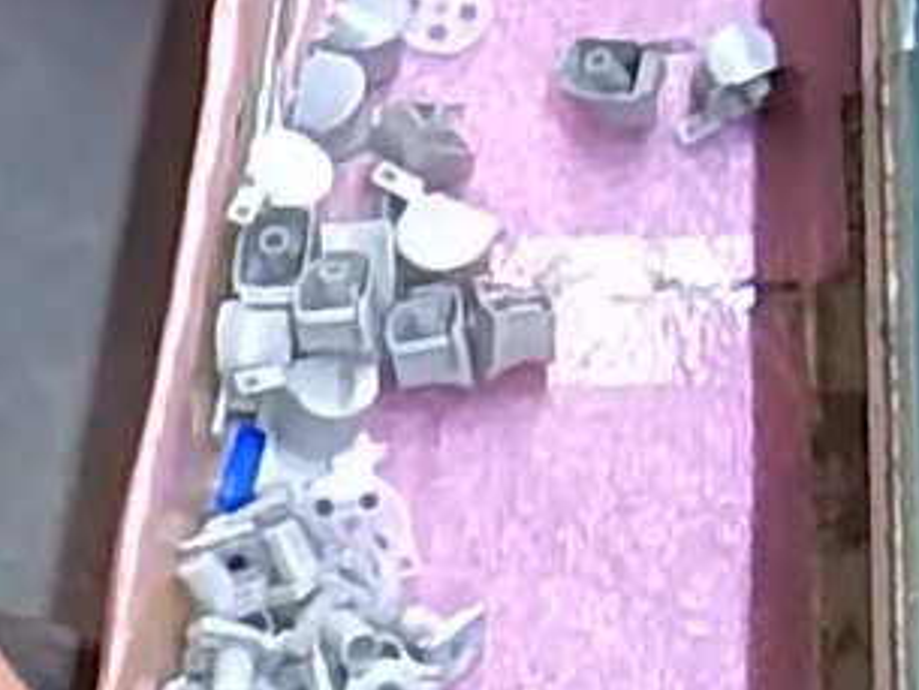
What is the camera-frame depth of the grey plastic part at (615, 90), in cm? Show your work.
Edges: (565, 49), (689, 49)
True size parallel to the image plane ≈ 3.3 cm
Apparent size = 689 - 565 = 124 px
Focal length ≈ 1830 px
Depth = focal length * true size / apparent size = 1830 * 3.3 / 124 = 48.7 cm
